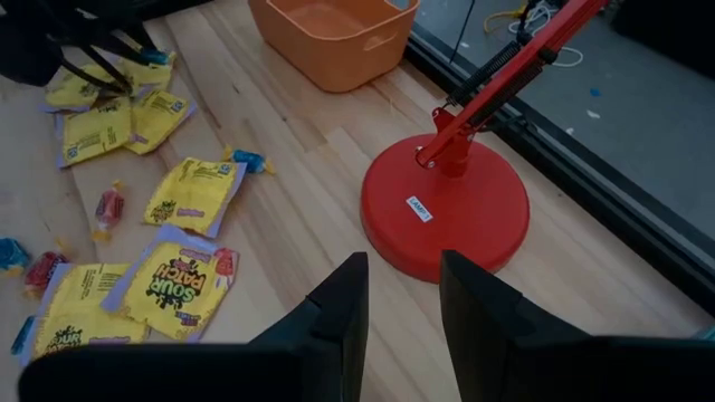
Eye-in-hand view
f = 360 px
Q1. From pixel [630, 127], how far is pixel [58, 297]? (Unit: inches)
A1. ~76.2 inches.

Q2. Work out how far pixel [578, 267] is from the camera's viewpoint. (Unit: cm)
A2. ~30.5 centimeters.

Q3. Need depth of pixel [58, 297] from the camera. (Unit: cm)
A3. ~27.2 centimeters.

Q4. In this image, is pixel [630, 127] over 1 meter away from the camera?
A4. Yes.

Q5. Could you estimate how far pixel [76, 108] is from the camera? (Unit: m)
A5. ~0.388 meters.

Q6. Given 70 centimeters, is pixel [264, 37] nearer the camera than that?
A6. Yes.

